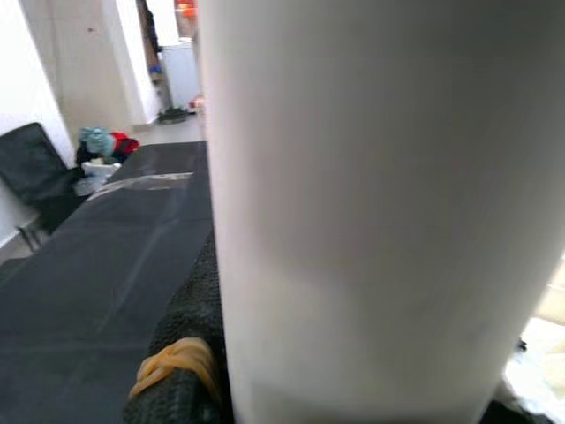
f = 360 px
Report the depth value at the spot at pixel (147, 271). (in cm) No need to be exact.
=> It's about 41 cm away.
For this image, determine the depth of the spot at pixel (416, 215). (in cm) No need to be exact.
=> Somewhere near 5 cm.
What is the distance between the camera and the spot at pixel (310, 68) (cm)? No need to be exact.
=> It's about 5 cm away.
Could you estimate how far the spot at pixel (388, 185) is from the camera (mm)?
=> 51 mm from the camera.
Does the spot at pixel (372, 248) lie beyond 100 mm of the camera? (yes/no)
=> no
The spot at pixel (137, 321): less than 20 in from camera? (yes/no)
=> yes
